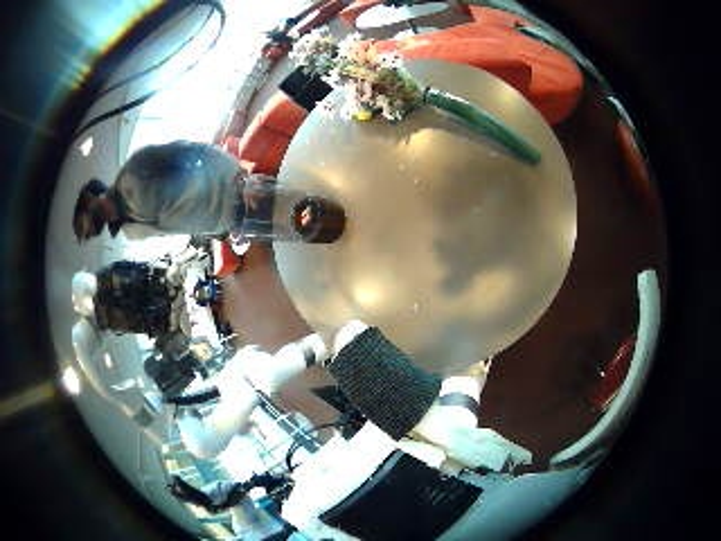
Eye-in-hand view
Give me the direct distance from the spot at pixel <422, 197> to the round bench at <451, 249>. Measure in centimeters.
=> 11.7 cm
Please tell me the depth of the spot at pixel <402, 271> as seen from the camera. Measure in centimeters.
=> 35.3 cm
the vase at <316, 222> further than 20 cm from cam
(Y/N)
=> Y
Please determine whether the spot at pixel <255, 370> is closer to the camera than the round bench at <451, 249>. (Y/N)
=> N
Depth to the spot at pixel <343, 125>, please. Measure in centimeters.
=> 39.9 cm
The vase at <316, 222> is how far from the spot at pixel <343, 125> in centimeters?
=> 31.4 cm
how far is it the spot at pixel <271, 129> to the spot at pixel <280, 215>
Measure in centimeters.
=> 146.6 cm
